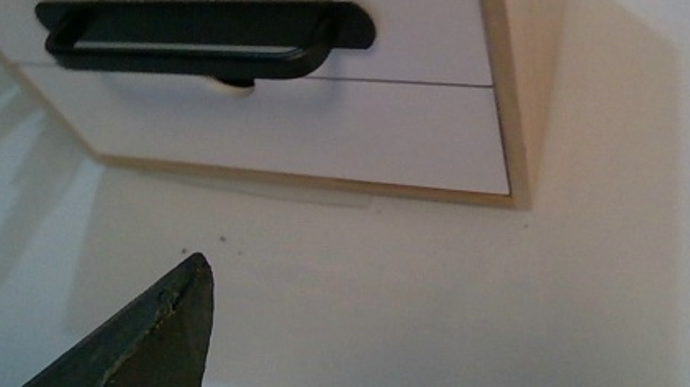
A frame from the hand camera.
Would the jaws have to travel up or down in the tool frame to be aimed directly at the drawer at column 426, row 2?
down
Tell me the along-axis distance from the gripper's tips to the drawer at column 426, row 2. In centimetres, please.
~21.1 centimetres
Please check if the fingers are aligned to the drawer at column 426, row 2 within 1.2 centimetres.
no
